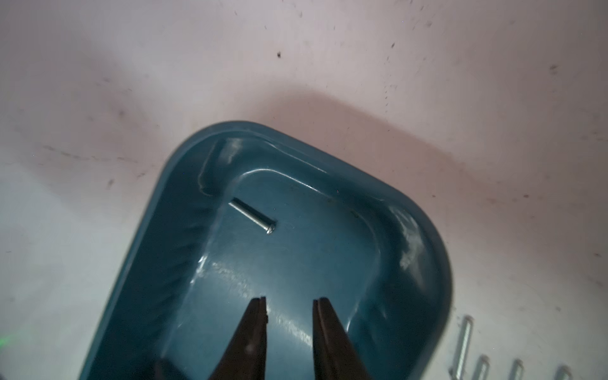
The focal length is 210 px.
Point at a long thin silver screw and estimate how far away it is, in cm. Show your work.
Location: (260, 219)
Endpoints: (233, 198), (273, 230)
Size in the image = √((273 − 233)² + (230 − 198)²) = 51 px
True size ≈ 4.2 cm
Depth = focal length × true size / size in the image = 210 × 4.2 / 51 = 17.3 cm
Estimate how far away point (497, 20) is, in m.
0.155
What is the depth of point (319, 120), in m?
0.171
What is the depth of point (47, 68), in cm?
20.7
